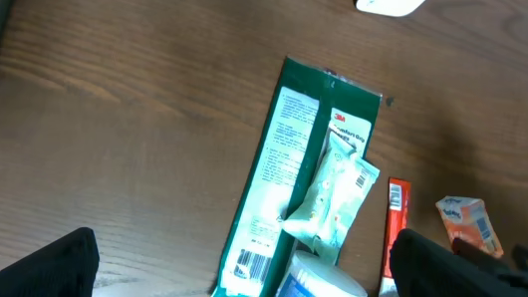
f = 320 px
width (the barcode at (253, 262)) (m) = 0.034
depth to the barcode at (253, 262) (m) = 0.360
